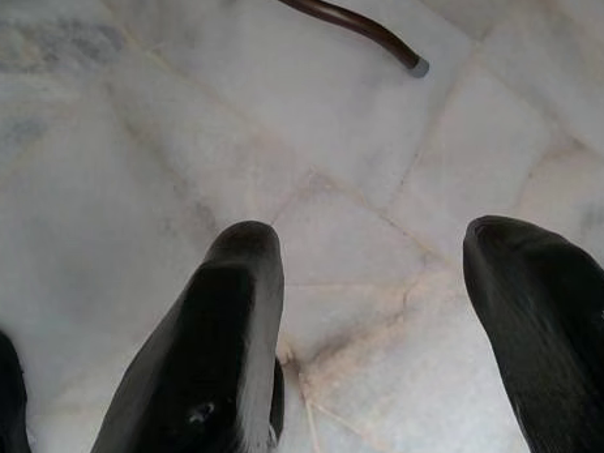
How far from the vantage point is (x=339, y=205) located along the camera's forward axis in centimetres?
69.5

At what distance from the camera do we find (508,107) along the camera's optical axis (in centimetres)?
73.4

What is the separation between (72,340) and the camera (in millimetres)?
653

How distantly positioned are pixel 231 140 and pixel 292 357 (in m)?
0.290

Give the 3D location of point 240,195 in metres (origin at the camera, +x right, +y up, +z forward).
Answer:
(-0.080, 0.042, 0.691)

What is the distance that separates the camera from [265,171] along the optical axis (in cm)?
69.7

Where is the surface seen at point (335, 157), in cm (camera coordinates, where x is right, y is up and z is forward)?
(4.5, 9.4, 70.5)

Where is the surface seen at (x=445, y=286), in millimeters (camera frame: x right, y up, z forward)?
(186, -77, 683)

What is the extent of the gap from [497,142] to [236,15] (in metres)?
0.406

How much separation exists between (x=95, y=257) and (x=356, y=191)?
0.342 m

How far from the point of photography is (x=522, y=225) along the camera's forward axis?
88 mm

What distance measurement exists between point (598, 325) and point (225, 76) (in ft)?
2.303

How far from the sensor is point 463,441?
65.5 centimetres

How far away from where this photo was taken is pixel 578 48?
2.542 feet

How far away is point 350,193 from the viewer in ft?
2.289

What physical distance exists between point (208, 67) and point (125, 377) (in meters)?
0.701

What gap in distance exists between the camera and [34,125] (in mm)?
692

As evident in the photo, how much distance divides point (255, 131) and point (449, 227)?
11.38 inches
